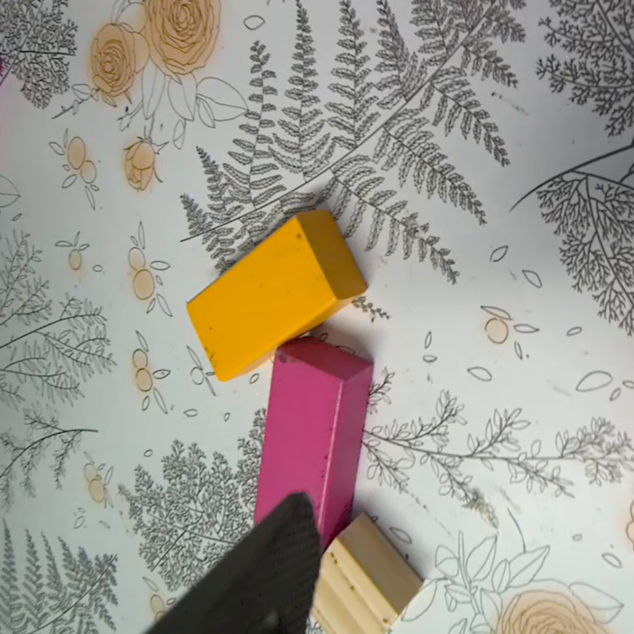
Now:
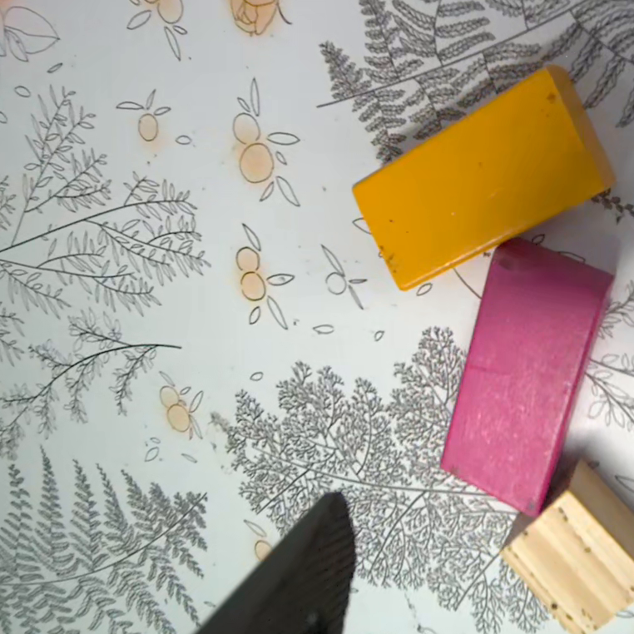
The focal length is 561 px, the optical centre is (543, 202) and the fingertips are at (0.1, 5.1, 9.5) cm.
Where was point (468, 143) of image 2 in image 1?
[254, 268]
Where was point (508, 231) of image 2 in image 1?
[287, 333]
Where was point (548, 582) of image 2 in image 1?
[330, 617]
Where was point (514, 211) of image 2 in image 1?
[287, 318]
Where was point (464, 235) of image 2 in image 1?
[257, 337]
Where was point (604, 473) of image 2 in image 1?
[381, 526]
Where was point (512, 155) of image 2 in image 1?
[280, 276]
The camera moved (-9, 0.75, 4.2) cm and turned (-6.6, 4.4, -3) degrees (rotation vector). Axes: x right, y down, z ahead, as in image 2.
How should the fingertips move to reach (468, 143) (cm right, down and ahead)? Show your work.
In image 1: (254, 268)
Lens distortion: small
Without the rotation = (254, 268) rotated by (6.6, -4.4, 3) degrees = (197, 188)
Shift in x = 197 - 468 = -271 px
Pixels from centre = 197 - 543 = -346 px
Depth = (focal length * move right - pixels from centre * move ahead) / shift = (561 * (-9) - (-346) * 4.2) / (-271) = (-5049 - (-1453.2)) / (-271) = -3595.8 / (-271) = 13.3 cm
Right of the camera = (x - centre x) * depth / focal length = (468 - 543) * 13.3 / 561 = -1.8 cm
Down from the camera = (y - centre y) * depth / focal length = (143 - 202) * 13.3 / 561 = -1.4 cm
From the fingertips = (right, down, depth) - fingertips = (-1.8, -1.4, 13.3) - (0.1, 5.1, 9.5) = (-1.9, -6.5, 3.8) cm
Is that point where the fingertips would close? no
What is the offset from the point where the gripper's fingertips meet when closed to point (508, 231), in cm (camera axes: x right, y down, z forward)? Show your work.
In image 1: (287, 333)
Lens distortion: small
Without the rotation = (287, 333) rotated by (6.6, -4.4, 3) degrees = (233, 255)
Shift in x = 233 - 508 = -275 px
Pixels from centre = 233 - 543 = -310 px
Depth = (focal length * move right - pixels from centre * move ahead) / shift = (561 * (-9) - (-310) * 4.2) / (-275) = (-5049 - (-1302)) / (-275) = -3747 / (-275) = 13.6 cm
Right of the camera = (x - centre x) * depth / focal length = (508 - 543) * 13.6 / 561 = -0.8 cm
Down from the camera = (y - centre y) * depth / focal length = (231 - 202) * 13.6 / 561 = 0.7 cm
From the fingertips = (right, down, depth) - fingertips = (-0.8, 0.7, 13.6) - (0.1, 5.1, 9.5) = (-0.9, -4.4, 4.1) cm
Is that point where the fingertips would close? no
